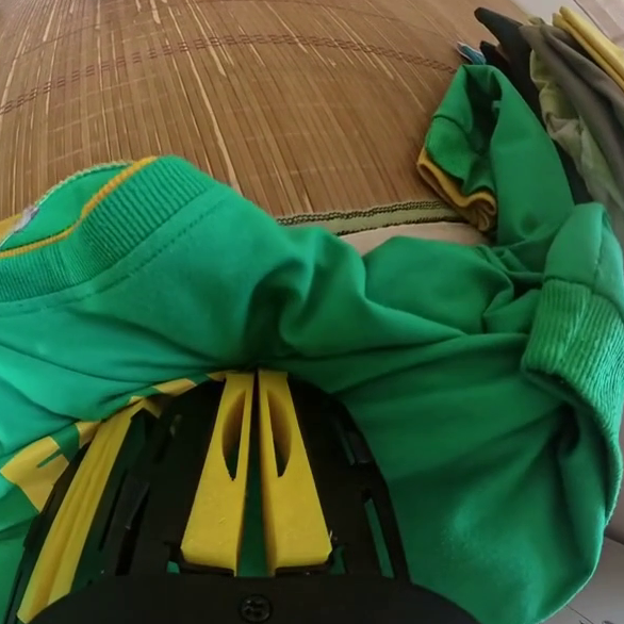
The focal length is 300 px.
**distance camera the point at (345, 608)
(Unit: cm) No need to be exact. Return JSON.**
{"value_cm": 4}

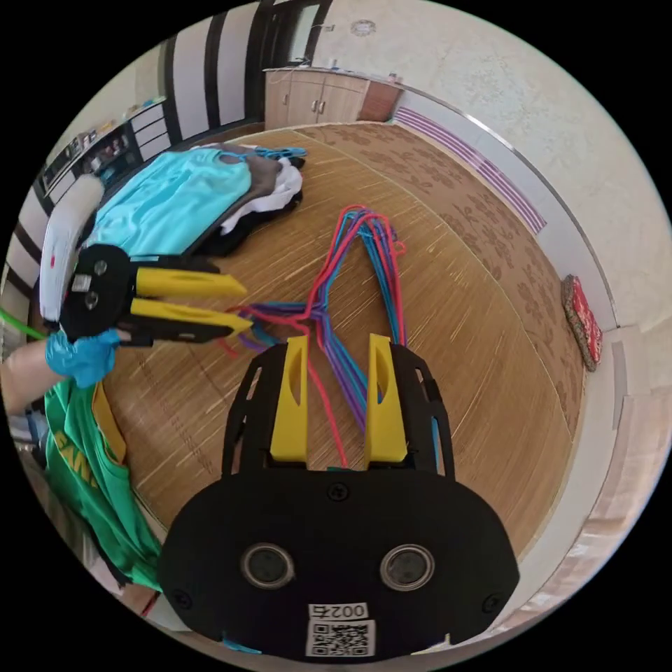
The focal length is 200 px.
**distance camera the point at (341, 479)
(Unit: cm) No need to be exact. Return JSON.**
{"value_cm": 5}

